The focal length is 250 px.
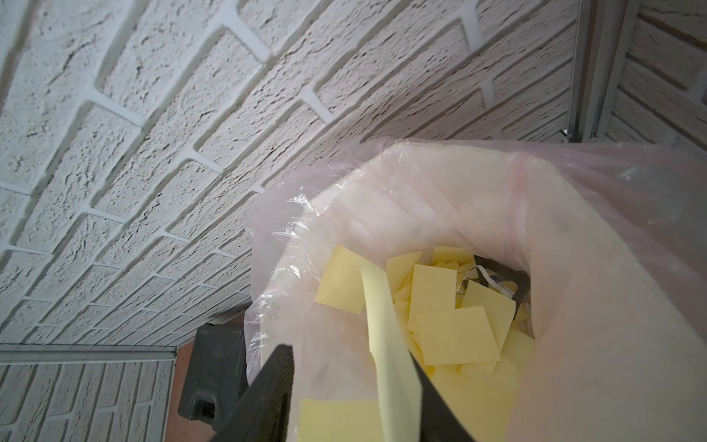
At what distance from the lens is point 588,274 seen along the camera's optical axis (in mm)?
116

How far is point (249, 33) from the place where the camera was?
8.63 inches

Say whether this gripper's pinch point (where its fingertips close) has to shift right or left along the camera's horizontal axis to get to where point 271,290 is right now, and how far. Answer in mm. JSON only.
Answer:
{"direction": "left", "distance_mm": 59}

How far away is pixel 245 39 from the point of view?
0.223m

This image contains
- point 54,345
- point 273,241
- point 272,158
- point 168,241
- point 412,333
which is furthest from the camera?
point 54,345

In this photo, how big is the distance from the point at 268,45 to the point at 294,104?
0.059m

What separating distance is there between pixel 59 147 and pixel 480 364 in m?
0.493

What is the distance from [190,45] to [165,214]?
0.241 m

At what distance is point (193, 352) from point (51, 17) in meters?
0.711

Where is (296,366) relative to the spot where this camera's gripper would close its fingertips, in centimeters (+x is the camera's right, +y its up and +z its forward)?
(-3.5, -5.6, 9.5)

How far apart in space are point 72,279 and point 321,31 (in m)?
0.583

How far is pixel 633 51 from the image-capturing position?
0.260 m

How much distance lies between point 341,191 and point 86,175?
316 millimetres

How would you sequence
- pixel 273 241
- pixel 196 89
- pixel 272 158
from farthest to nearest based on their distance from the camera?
1. pixel 272 158
2. pixel 196 89
3. pixel 273 241

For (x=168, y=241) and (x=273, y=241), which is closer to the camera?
(x=273, y=241)

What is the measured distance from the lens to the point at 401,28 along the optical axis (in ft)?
0.791

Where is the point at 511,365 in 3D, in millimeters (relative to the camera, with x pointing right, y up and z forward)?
(173, -140, 251)

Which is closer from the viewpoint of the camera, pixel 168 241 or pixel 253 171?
pixel 253 171

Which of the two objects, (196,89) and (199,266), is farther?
(199,266)

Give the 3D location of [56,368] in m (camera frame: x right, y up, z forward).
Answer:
(-0.752, -0.375, 0.652)

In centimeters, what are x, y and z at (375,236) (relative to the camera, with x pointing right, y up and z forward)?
(3.4, -1.9, 25.7)

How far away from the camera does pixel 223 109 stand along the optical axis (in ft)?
0.876

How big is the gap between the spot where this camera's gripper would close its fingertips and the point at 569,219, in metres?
0.123

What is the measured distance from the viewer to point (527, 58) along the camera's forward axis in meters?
0.291

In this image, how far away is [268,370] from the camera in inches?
3.06

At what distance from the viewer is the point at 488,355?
10.10 inches

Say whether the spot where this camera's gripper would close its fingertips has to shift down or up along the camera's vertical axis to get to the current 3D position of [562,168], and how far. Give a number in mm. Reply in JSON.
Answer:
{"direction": "up", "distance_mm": 72}
